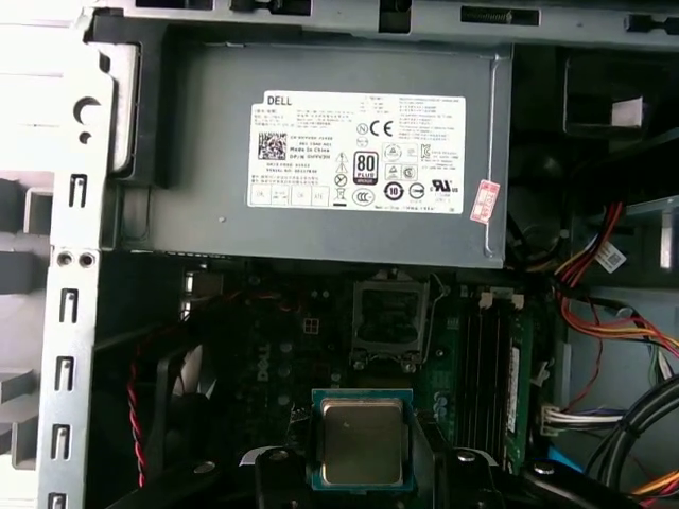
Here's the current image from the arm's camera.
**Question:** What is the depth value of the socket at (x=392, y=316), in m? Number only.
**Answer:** 0.28

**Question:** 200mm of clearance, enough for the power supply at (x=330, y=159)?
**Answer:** Yes.

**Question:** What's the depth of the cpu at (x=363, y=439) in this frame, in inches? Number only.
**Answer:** 6

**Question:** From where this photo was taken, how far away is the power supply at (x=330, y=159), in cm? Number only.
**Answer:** 15

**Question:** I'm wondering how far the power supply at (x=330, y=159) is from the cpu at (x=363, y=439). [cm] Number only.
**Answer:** 10

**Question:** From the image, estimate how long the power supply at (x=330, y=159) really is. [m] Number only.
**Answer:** 0.12

